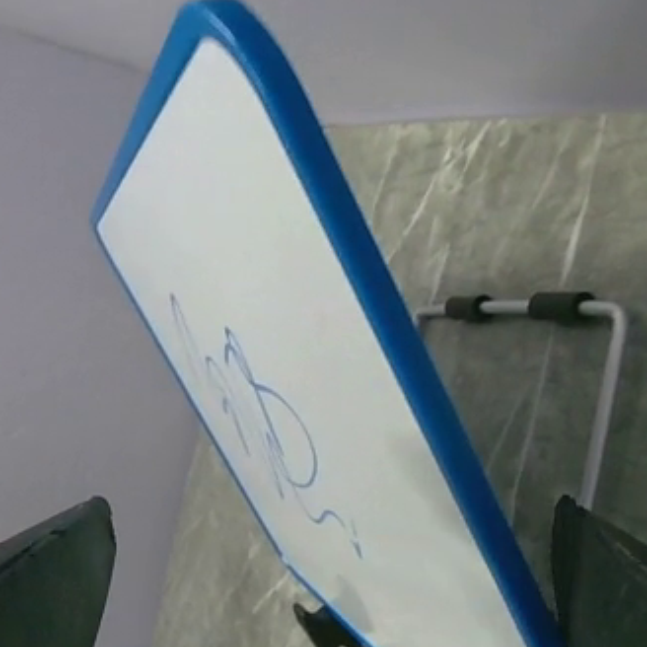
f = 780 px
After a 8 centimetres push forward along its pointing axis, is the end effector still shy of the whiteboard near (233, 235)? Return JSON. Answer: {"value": false}
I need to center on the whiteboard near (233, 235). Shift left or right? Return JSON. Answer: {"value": "left"}
